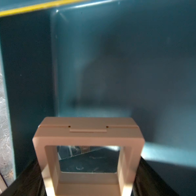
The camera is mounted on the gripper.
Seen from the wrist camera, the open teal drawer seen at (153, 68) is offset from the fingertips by 2.3 inches right.
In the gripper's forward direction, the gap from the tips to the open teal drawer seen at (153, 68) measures 1.5 inches.
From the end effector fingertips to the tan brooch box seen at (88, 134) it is 1.7 inches.
